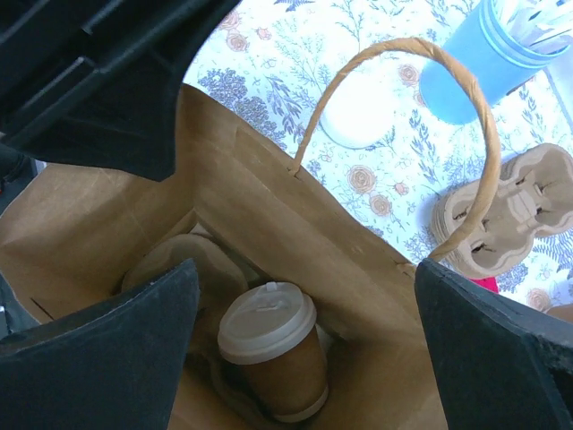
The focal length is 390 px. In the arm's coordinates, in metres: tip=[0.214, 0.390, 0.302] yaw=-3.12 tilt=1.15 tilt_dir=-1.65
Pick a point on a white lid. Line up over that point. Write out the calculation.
White lid: pixel (269, 318)
Spot straight below the gripper: (257, 299)
Offset right in the picture ≈ 0.008 m
Offset up in the picture ≈ -0.017 m
Picture right, in the arm's axes = (cos(yaw), sin(yaw)) = (cos(-3.12), sin(-3.12)) = (-1.000, -0.022)
Picture up, in the arm's axes = (-sin(yaw), cos(yaw)) = (0.022, -1.000)
Move = offset right × picture right + offset up × picture up = 0.008 × (-1.000, -0.022) + (-0.017) × (0.022, -1.000) = (-0.008, 0.017) m
New position = tip + move = (0.214, 0.390) + (-0.008, 0.017) = (0.206, 0.407) m
Distance to move = √((-0.008)² + 0.017²) = 0.019 m
Already lined up (within 0.02 m)? 0.019 < 0.02, so yes
